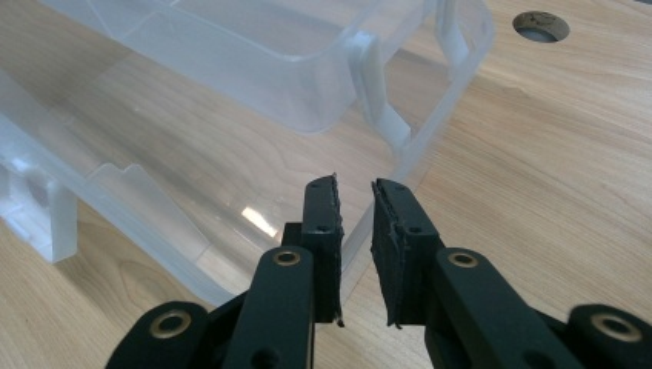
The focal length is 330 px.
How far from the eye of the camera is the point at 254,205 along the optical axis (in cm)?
23.3

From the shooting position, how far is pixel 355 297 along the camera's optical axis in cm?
19.6

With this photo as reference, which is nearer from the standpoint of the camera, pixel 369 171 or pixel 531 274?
pixel 531 274

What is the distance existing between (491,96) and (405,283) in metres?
0.247

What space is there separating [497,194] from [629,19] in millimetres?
253

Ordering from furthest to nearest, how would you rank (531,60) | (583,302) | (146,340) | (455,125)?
(531,60), (455,125), (583,302), (146,340)

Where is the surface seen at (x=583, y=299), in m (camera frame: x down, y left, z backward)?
(0.065, -0.147, -0.188)

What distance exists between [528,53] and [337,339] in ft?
0.961

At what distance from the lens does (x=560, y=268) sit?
0.197 metres

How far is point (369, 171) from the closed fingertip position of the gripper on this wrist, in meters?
0.133

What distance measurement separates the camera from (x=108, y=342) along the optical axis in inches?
7.53

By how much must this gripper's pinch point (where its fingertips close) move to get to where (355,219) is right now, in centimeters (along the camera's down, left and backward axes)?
(1.4, -1.2, -11.0)

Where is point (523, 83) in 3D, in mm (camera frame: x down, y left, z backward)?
(-86, -168, -279)

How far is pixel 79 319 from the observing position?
0.654 ft

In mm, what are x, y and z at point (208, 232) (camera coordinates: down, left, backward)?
(32, 78, -224)

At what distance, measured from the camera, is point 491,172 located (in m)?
0.235

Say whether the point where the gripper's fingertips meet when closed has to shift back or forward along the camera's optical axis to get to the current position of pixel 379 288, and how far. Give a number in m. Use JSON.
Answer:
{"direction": "forward", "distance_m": 0.086}

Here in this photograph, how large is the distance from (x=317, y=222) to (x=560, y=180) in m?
0.220

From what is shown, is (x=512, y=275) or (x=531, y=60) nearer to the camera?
(x=512, y=275)

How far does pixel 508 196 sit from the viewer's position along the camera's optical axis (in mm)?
224

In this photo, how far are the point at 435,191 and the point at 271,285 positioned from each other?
0.614 ft

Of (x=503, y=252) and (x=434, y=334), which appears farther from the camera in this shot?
(x=503, y=252)

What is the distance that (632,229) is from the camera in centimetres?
20.7

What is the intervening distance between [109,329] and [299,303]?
19.2cm

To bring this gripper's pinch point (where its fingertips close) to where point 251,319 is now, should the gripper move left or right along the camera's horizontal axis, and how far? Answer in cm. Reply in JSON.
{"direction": "left", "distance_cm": 2.1}

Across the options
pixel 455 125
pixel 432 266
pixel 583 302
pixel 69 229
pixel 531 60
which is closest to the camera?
pixel 432 266

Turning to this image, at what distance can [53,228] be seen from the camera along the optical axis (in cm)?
19.6
